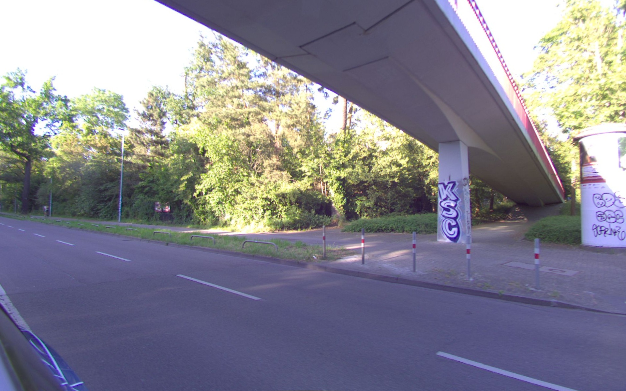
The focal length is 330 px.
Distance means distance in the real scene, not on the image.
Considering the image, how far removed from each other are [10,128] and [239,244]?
48.4 meters

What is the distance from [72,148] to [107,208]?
13487mm

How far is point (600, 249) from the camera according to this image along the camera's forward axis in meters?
10.5

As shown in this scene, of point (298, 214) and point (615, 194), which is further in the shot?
point (298, 214)

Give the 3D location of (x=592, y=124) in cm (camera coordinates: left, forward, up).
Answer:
(-1127, 1287, 268)

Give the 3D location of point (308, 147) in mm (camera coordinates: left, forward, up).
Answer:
(-33, 20131, 2811)

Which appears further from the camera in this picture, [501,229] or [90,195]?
[90,195]

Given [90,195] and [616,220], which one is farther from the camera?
[90,195]

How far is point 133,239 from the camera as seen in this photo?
1733 cm

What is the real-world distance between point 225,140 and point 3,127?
138ft

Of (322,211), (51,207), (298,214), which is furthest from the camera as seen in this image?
(51,207)

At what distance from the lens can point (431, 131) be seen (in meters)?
11.9

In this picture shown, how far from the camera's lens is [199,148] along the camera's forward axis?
2054cm

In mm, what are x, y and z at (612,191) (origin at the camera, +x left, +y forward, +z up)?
(-9656, 10328, 78)

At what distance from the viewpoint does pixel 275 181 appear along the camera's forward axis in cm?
2010

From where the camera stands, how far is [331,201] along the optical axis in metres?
21.4

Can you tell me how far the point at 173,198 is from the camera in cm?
2480

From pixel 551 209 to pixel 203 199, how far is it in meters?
31.3

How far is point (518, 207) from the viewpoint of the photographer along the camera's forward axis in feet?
109

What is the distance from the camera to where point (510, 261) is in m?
8.87

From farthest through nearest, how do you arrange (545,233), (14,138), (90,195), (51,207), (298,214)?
(51,207), (14,138), (90,195), (298,214), (545,233)

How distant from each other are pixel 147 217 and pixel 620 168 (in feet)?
103

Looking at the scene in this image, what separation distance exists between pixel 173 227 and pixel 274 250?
1674cm
